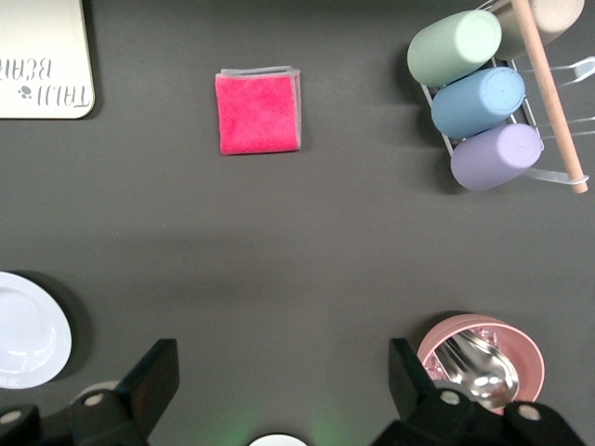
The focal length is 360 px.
Query: What's the depth of the spot at [318, 345] in this frame?
Result: 63.9cm
Query: Next, the distance between the spot at [147, 310] and the spot at [318, 345].
Result: 30.7cm
Query: Tell me the distance between the camera and the spot at [508, 299].
Result: 61.4cm
Query: Would the spot at [89, 161] be farther from the viewpoint than the spot at [457, 395]?
Result: Yes
Query: Relative to the camera, is the spot at [519, 77] nearer than the spot at [147, 310]?
Result: Yes
